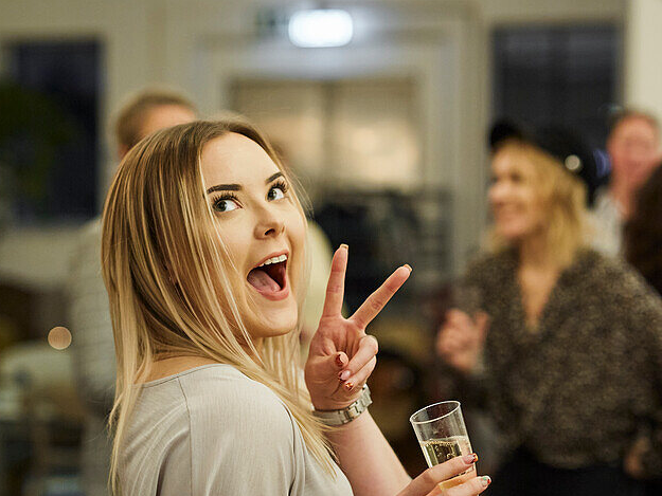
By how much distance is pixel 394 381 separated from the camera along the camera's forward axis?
5.55m

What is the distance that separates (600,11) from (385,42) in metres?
1.52

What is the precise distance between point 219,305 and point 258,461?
147 mm

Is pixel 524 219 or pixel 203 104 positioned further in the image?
pixel 203 104

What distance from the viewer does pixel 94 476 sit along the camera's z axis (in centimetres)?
178

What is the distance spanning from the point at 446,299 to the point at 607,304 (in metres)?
5.17

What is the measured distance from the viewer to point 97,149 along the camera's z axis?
798 centimetres

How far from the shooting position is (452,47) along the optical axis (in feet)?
24.4

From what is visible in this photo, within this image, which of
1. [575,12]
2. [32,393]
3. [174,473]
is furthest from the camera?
[575,12]

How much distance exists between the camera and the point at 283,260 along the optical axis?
946 mm

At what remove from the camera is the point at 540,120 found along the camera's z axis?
7.36 meters

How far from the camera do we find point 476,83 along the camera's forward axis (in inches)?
292

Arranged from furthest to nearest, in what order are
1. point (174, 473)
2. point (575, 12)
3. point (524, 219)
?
point (575, 12) → point (524, 219) → point (174, 473)

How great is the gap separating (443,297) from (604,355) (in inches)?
204

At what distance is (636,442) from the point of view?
1.94 m

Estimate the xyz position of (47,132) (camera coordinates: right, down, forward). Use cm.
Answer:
(-203, -82, 731)

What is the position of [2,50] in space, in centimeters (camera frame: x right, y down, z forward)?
(-260, -157, 813)

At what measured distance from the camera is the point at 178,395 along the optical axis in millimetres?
887

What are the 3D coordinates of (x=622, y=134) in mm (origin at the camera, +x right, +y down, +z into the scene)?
(949, -368, 3372)

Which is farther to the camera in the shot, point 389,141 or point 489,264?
point 389,141

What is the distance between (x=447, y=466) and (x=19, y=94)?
275 inches

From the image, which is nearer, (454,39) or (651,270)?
(651,270)

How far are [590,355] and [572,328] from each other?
6 cm
